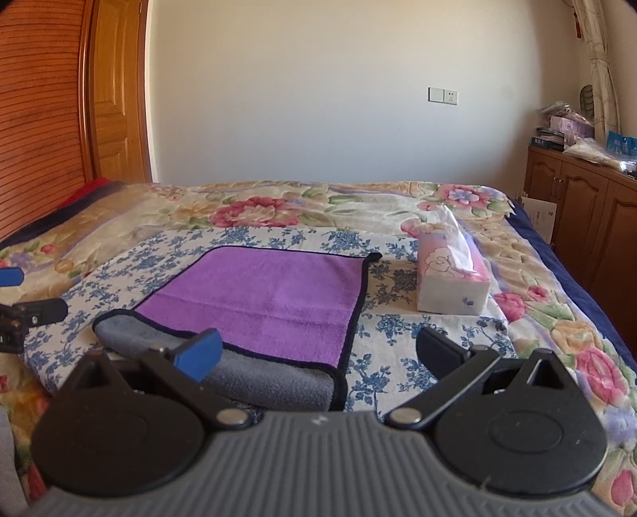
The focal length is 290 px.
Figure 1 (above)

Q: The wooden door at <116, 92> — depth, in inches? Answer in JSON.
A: {"value_in": 50.9}
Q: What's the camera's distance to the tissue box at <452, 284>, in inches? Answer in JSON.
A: {"value_in": 12.8}
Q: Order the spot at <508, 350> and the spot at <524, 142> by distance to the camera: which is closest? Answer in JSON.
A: {"value": "spot at <508, 350>"}
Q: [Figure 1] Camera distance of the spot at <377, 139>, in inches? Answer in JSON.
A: {"value_in": 61.4}
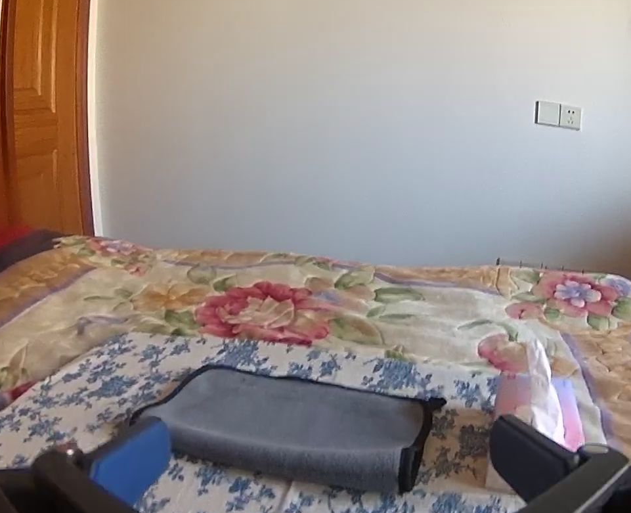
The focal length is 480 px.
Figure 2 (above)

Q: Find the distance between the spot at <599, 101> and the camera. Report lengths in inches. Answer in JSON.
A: {"value_in": 58.2}
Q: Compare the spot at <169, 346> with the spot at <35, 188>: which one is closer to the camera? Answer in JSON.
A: {"value": "spot at <169, 346>"}
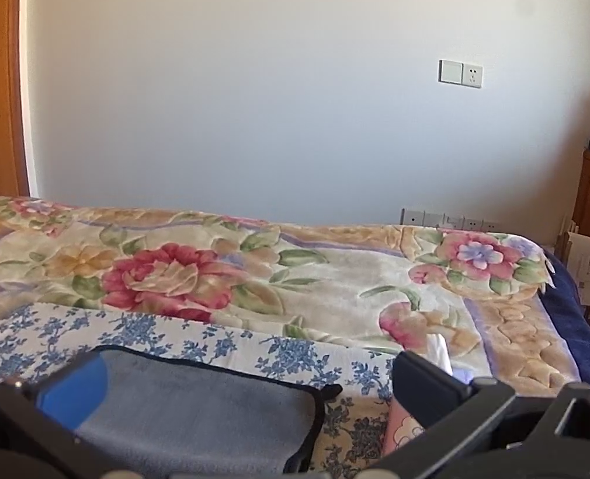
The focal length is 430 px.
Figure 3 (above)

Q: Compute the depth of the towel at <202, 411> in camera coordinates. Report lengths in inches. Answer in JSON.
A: {"value_in": 16.8}
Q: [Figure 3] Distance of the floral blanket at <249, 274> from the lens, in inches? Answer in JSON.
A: {"value_in": 31.7}
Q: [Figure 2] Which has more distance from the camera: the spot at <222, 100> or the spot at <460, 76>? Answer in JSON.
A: {"value": "spot at <222, 100>"}
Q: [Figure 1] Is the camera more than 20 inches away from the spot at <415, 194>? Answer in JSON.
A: {"value": true}
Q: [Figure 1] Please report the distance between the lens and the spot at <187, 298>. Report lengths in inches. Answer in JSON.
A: {"value_in": 14.5}
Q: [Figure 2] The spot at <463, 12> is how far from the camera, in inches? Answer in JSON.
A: {"value_in": 60.3}
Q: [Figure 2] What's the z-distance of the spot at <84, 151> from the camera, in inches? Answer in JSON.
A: {"value_in": 77.9}
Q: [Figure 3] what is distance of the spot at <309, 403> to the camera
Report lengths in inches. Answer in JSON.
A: {"value_in": 17.7}
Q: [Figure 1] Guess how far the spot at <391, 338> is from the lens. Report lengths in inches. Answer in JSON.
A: {"value_in": 12.2}
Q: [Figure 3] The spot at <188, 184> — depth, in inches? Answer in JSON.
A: {"value_in": 70.5}
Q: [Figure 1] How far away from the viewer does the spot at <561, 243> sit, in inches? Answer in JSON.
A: {"value_in": 42.5}
